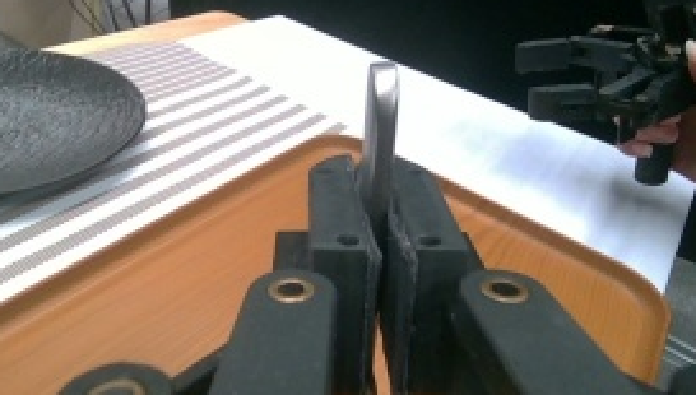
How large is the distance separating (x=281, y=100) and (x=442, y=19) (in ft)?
3.13

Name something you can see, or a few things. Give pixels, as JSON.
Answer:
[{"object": "flat handle", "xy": [378, 126]}]

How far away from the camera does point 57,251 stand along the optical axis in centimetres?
30.3

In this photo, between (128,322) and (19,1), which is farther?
(19,1)

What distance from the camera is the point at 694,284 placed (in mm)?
1342

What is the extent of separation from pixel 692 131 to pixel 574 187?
0.308 ft

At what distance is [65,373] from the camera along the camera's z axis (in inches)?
9.58

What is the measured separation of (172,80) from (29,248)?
244 millimetres

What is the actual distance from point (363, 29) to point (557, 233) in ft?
4.01

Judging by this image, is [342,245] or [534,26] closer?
[342,245]

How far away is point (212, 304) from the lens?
11.51 inches

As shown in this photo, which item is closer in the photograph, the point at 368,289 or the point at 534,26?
the point at 368,289

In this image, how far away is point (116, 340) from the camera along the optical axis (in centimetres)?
26.2

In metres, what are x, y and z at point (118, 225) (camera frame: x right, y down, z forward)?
(-0.141, 0.017, 0.331)

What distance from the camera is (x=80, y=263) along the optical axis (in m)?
0.28

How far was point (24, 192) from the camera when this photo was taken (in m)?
0.31

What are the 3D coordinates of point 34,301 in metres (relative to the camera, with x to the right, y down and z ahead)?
(-0.155, 0.052, 0.265)

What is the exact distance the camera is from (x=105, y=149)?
0.36 m
